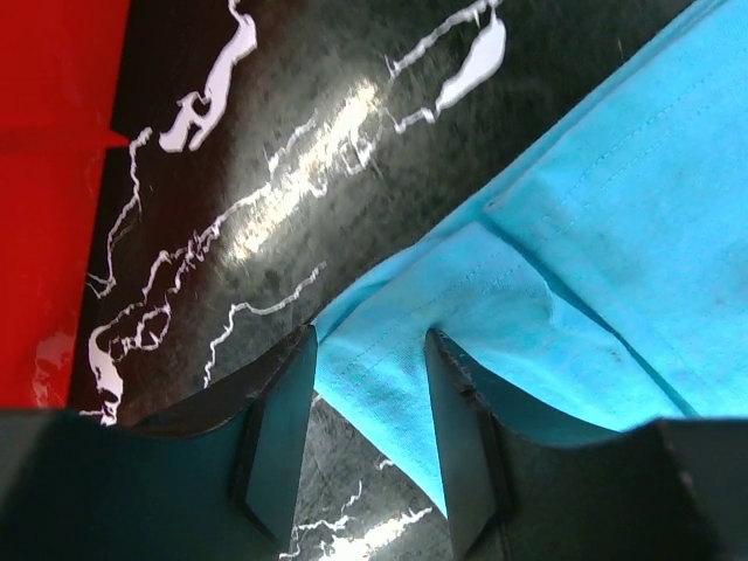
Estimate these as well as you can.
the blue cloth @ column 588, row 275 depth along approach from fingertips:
0.7cm
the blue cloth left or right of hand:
right
